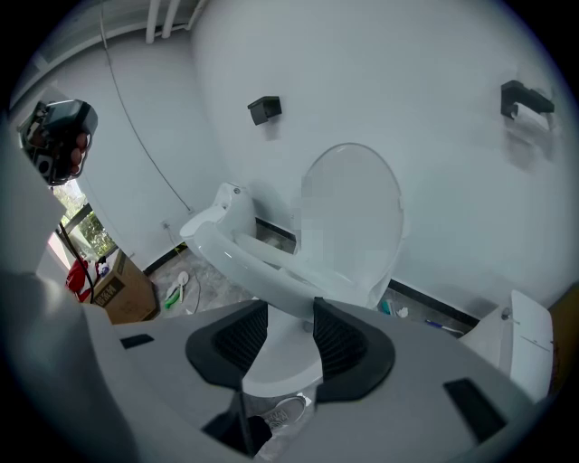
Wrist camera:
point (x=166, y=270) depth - 119.4 centimetres
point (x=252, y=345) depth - 7.8 centimetres
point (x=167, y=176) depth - 109.2 centimetres
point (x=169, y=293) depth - 89.4 centimetres
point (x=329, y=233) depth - 43.1 centimetres
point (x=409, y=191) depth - 43.3 centimetres
